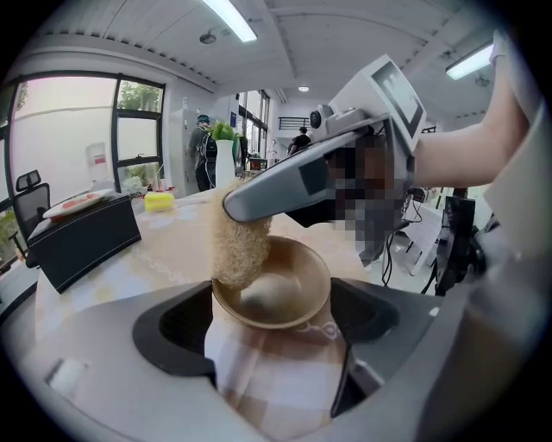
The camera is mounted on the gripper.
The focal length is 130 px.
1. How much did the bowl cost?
Can't tell from the photo.
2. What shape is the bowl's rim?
Round.
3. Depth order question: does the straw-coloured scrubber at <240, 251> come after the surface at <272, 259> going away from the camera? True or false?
false
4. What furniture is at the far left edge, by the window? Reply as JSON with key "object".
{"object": "office chair"}
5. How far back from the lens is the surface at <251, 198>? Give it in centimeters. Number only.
10.1
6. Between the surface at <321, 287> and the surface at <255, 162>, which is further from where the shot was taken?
surface at <255, 162>
